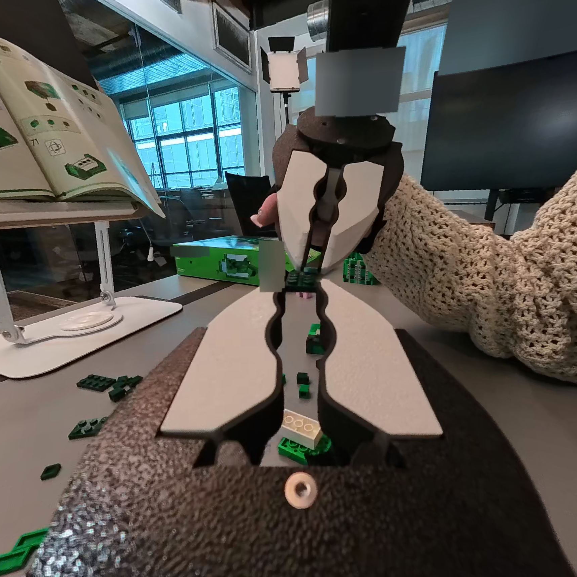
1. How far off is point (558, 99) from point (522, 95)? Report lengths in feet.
around 0.8 ft
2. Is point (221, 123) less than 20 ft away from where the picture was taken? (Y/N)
Y
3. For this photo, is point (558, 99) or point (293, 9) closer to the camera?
point (558, 99)
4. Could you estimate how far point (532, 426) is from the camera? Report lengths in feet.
around 0.6 ft
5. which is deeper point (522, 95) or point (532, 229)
point (522, 95)
